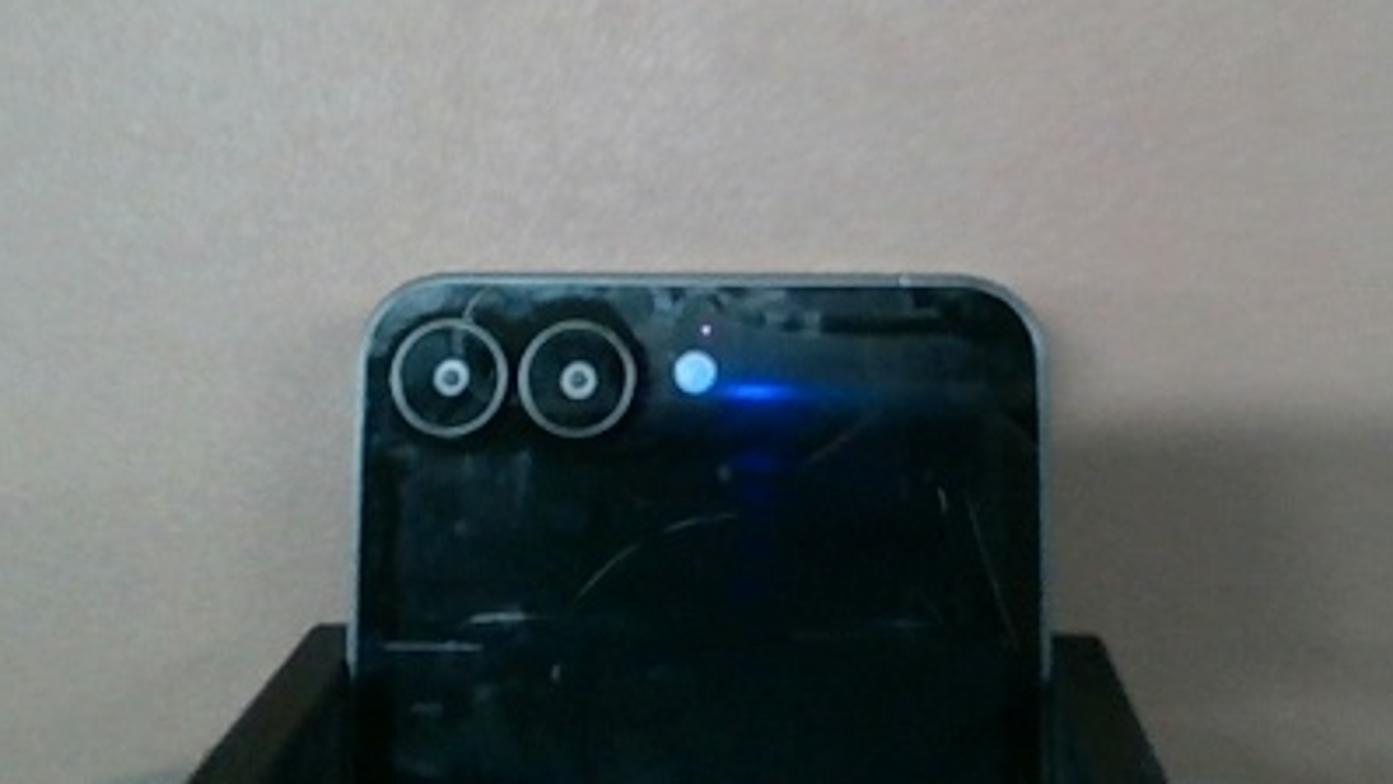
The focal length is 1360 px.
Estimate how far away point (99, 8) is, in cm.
17.0
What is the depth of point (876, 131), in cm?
16.8
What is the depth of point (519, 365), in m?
0.145
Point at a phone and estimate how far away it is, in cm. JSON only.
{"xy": [701, 600], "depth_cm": 14.2}
